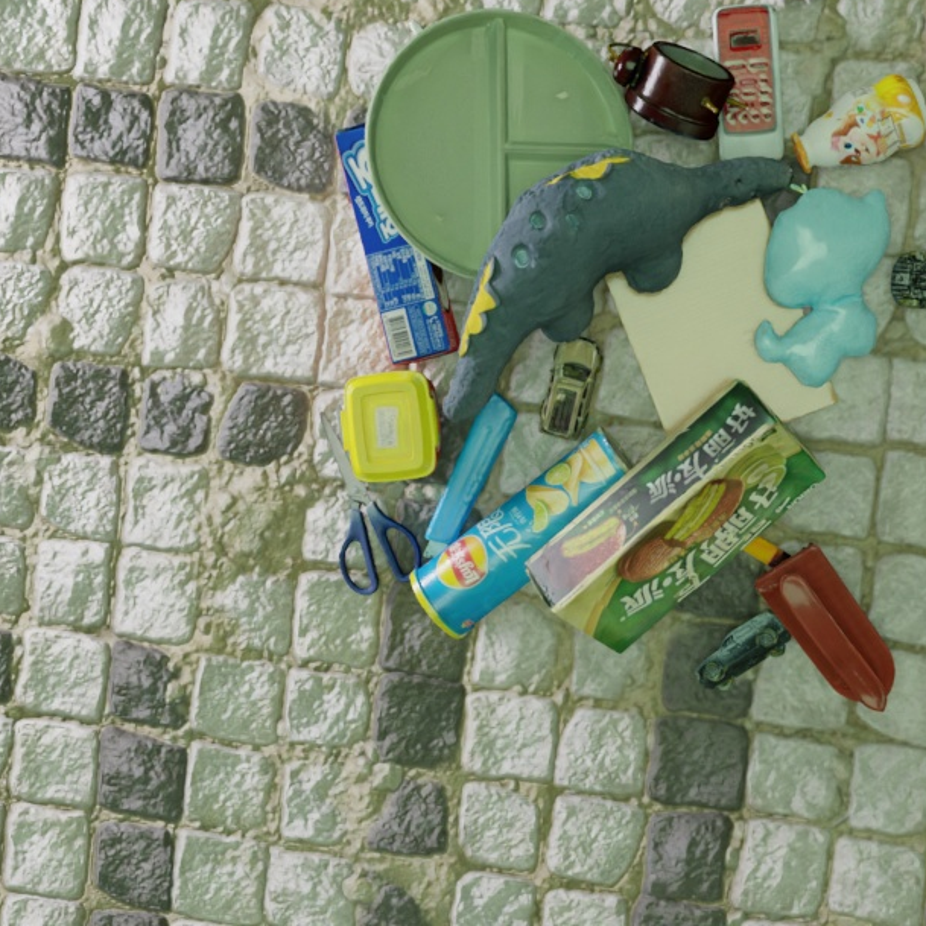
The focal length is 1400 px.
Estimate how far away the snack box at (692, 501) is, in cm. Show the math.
Endpoints: (560, 619), (787, 429)
Real span ≈ 24.4 cm
Span in pixels = √((787 − 560)² + (619 − 429)²) = 296 px
Distance = focal length × real span ÷ span in pixels = 1400 × 24.4 ÷ 296 = 115.4 cm
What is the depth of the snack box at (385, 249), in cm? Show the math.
Endpoints: (360, 122), (421, 360)
Real span ≈ 21.1 cm
Span in pixels = √((421 − 360)² + (360 − 122)²) = 246 px
Distance = focal length × real span ÷ span in pixels = 1400 × 21.1 ÷ 246 = 120.1 cm
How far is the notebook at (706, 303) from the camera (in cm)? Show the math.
Endpoints: (711, 215), (790, 420)
Real span ≈ 18.9 cm
Span in pixels = √((790 − 711)² + (420 − 215)²) = 220 px
Distance = focal length × real span ÷ span in pixels = 1400 × 18.9 ÷ 220 = 120.3 cm
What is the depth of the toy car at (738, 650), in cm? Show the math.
Endpoints: (698, 680), (784, 627)
Real span ≈ 8.7 cm
Span in pixels = √((784 − 698)² + (680 − 627)²) = 101 px
Distance = focal length × real span ÷ span in pixels = 1400 × 8.7 ÷ 101 = 120.6 cm
